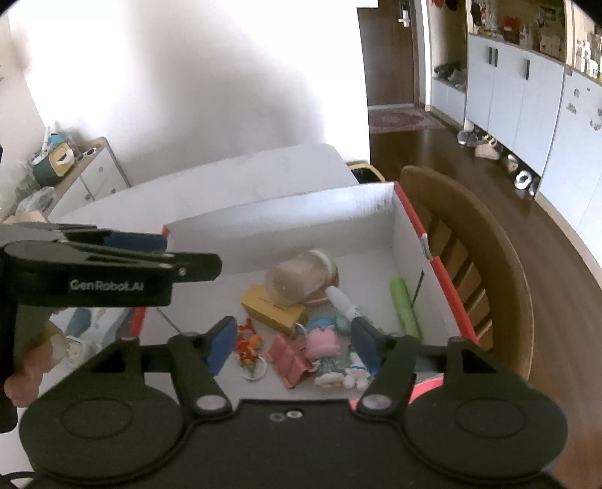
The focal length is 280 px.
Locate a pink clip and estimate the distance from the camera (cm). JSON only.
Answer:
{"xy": [288, 361], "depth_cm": 25.4}

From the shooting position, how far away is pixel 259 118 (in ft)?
3.583

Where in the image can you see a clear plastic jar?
[297, 280]

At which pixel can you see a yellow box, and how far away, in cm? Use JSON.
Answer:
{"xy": [273, 310], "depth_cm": 27.9}

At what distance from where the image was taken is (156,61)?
82.6 cm

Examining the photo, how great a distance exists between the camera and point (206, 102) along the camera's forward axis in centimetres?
100.3

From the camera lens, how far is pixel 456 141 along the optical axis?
1.841m

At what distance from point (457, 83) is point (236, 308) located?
2.503 meters

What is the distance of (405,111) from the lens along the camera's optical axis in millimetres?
2273

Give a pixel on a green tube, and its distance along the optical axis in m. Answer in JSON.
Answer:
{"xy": [405, 307], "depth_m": 0.270}

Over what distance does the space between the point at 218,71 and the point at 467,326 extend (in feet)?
3.854

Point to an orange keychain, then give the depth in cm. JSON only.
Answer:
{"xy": [248, 348], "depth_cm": 27.6}

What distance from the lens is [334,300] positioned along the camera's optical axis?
0.876 ft

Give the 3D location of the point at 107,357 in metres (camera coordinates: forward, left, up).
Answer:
(0.069, 0.058, -0.031)

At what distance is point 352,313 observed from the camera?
0.253m

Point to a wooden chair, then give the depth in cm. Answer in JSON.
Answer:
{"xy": [474, 271], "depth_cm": 35.9}

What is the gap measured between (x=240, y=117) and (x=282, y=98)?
0.197 m

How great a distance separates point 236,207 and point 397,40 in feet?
8.731

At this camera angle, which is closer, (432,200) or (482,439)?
(482,439)

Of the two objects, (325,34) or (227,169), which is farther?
(325,34)

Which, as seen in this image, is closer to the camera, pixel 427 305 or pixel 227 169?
pixel 427 305

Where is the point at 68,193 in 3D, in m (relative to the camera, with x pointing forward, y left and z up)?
(0.768, 0.837, 0.240)

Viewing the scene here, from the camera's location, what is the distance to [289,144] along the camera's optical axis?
1.199 m
